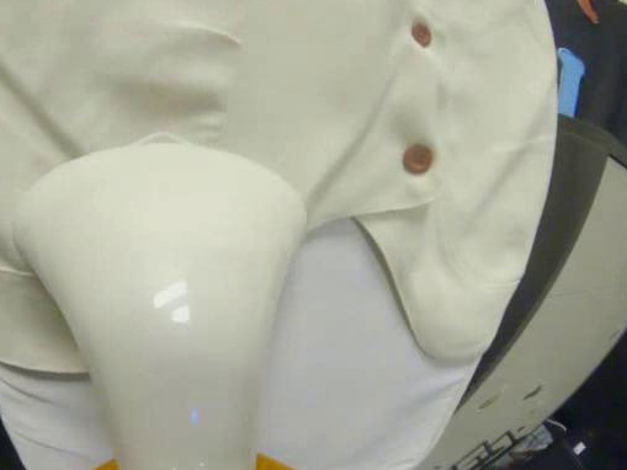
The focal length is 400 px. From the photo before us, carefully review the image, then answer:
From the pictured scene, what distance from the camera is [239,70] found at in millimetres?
152

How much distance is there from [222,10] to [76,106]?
0.247 feet

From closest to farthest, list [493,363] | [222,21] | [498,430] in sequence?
[222,21], [493,363], [498,430]

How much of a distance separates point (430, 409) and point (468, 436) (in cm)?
27.2

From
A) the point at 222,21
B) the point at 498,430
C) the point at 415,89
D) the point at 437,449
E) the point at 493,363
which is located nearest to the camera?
the point at 222,21

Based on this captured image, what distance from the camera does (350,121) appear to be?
0.570 ft

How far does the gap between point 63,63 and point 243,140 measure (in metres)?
0.08

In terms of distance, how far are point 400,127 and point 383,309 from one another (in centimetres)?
11.0

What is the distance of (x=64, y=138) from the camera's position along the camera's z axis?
13.4 cm

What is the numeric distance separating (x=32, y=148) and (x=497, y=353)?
1.270 ft

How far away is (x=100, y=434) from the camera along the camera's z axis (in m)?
0.17

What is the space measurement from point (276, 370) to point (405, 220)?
4.46 inches

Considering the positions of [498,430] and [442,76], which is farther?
[498,430]

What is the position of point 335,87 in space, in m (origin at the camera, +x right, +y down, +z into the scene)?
(0.013, -0.074, 0.167)

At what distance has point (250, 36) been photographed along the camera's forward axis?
14.8cm

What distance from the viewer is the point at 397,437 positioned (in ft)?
0.87

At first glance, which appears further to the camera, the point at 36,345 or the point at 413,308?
the point at 413,308

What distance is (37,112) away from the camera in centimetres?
12.5

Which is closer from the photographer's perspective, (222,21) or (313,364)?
(222,21)

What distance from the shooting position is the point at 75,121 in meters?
0.13

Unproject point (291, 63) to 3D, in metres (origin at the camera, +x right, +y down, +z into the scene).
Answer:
(-0.004, -0.084, 0.158)

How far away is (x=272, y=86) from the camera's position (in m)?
0.16

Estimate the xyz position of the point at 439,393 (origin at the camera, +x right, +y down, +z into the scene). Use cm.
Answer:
(9.9, 12.4, 26.5)
